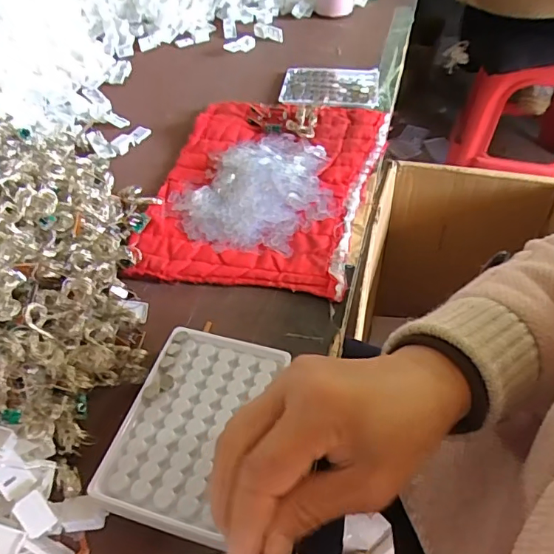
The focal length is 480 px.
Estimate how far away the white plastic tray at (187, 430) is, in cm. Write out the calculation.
Opposite edges: (220, 335), (152, 527)
Physical size: about 14.2 cm
Size in pixels = sqrt((220 - 152)^2 + (527 - 335)^2) = 204 px
Depth = focal length * physical size / size in pixels = 480 * 14.2 / 204 = 33.4 cm
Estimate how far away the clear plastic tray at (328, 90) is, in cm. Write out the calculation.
Opposite edges: (281, 86), (378, 88)
Physical size: about 13.2 cm
Size in pixels = sqrt((378 - 281)^2 + (88 - 86)^2) = 97 px
Depth = focal length * physical size / size in pixels = 480 * 13.2 / 97 = 65.3 cm
